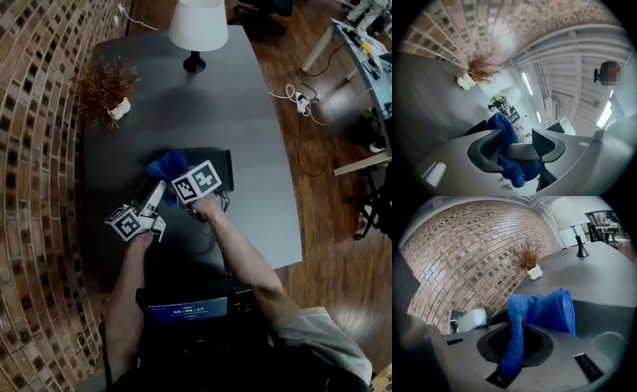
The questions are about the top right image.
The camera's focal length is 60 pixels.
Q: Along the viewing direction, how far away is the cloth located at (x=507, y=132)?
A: ~0.091 m.
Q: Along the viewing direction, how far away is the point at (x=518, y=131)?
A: ~1.439 m.
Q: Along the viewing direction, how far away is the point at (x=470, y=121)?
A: ~0.188 m.
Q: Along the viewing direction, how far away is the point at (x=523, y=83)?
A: ~3.560 m.
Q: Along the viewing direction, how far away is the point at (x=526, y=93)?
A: ~3.880 m.
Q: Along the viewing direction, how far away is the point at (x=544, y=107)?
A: ~3.214 m.
